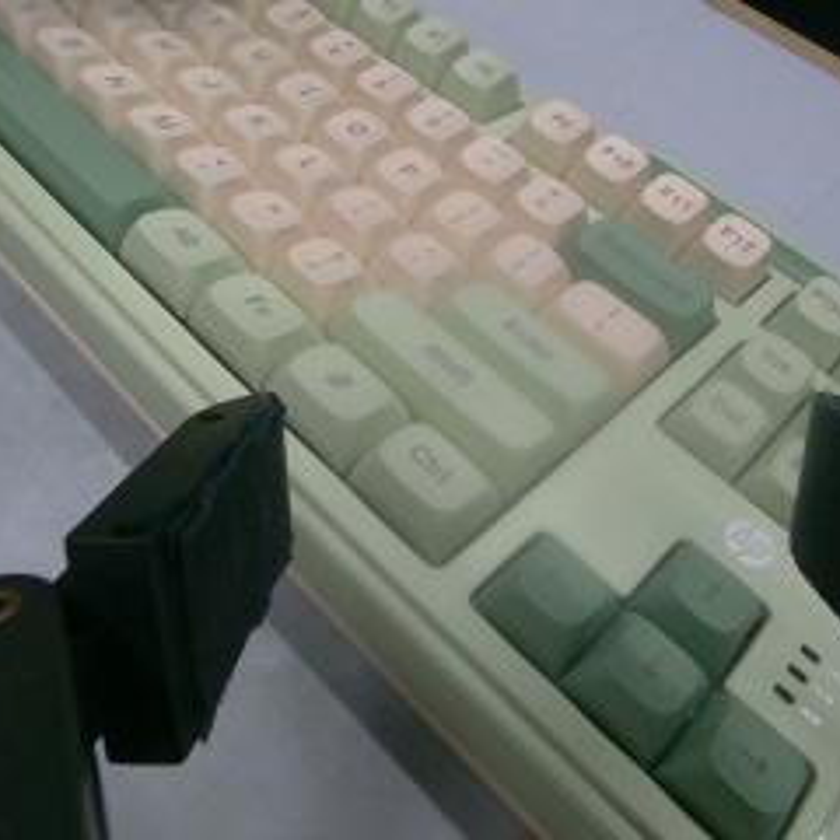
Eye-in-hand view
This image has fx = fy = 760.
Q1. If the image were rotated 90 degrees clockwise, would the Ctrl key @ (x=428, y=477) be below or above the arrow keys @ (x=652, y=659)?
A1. above

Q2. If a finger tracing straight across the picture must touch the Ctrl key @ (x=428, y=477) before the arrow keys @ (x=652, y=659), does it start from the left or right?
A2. left

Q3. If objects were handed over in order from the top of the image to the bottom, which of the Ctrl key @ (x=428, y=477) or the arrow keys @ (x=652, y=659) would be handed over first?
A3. the Ctrl key

